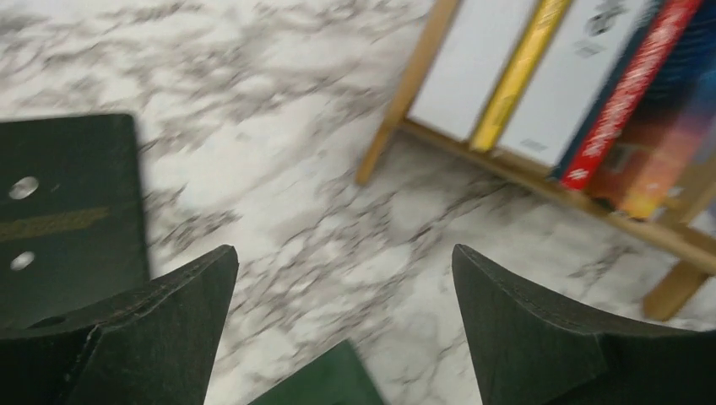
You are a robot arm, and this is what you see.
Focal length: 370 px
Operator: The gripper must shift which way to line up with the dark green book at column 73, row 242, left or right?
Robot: It's left for the dark green book at column 73, row 242.
